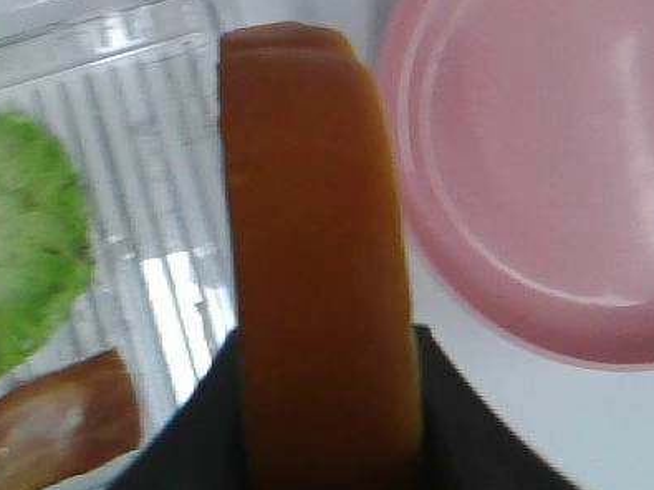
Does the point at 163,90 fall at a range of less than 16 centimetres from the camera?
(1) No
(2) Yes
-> (1) No
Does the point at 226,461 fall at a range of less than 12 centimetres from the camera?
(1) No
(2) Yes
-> (2) Yes
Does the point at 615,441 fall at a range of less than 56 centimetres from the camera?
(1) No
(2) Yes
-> (2) Yes
